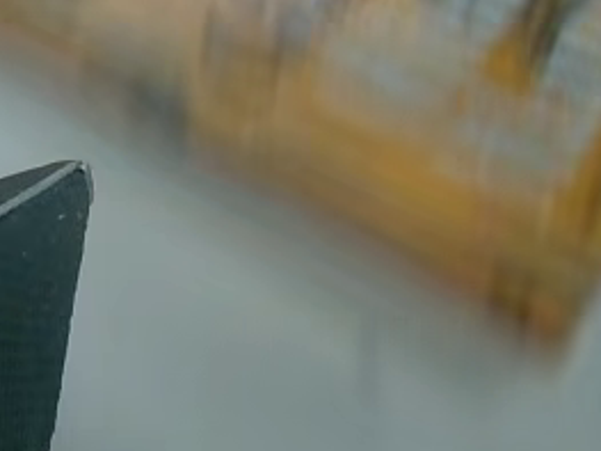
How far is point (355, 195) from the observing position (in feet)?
0.763

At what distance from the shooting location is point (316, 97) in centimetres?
24.8

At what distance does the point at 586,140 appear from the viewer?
0.254 m

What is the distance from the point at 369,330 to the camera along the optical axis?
23.2 centimetres

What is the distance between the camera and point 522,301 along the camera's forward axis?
0.733 feet

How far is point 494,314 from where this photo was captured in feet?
0.763

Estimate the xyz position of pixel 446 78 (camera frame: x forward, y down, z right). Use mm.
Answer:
(264, -43, 43)

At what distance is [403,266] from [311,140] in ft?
0.135

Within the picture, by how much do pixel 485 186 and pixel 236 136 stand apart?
6.8 cm

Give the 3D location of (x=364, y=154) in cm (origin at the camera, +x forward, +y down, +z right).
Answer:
(23.8, -1.9, 1.7)

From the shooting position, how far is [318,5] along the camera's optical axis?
275 mm

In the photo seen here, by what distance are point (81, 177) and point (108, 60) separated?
0.522 feet

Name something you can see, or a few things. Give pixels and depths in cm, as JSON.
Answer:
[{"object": "orange book", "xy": [334, 30], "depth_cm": 26.9}]

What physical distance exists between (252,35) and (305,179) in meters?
0.049

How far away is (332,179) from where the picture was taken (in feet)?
0.762
